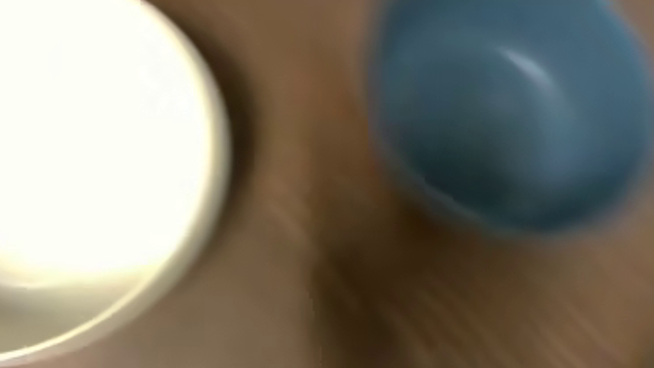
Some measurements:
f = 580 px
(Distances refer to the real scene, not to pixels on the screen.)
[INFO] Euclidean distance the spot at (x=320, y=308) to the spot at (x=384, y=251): 1.9in
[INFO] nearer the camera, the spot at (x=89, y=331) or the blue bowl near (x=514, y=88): the spot at (x=89, y=331)
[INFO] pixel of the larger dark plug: no larger dark plug in view
